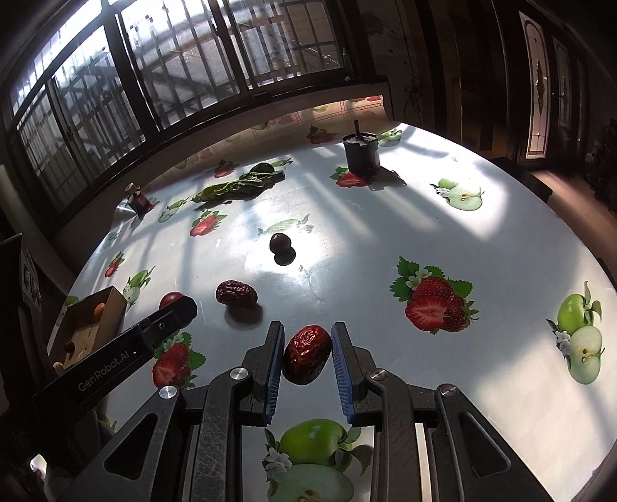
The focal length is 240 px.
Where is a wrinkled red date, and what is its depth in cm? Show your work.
Pixel: (307, 353)
Edge pixels: (287, 345), (325, 364)
Size in the image = sqrt((325 - 287)^2 + (364 - 345)^2) = 42 px
Actual size: about 2.0 cm
Depth = focal length * actual size / size in the image = 240 * 2.0 / 42 = 11.4 cm
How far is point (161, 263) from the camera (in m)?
0.343
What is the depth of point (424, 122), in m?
1.101
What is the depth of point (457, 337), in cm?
15.7
